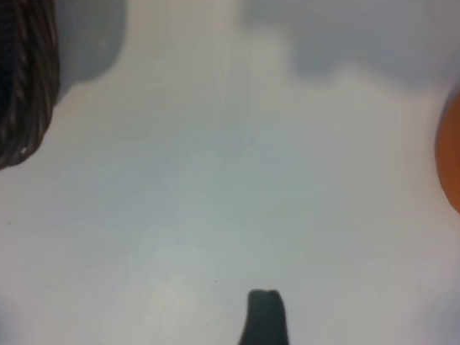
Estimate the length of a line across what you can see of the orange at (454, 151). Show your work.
Actual size ≈ 6.2 cm
Edge pixels: (454, 87), (454, 209)
Apparent size = 209 - 87 = 122 px
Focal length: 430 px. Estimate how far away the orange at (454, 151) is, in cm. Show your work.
Depth = focal length · actual size / apparent size = 430 · 6.2 / 122 = 21.9 cm
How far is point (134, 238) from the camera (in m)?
0.23
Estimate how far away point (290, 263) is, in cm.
22.9
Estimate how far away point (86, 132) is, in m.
0.23
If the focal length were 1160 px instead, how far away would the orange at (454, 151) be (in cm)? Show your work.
Depth = focal length · actual size / apparent size = 1160 · 6.2 / 122 = 59.0 cm
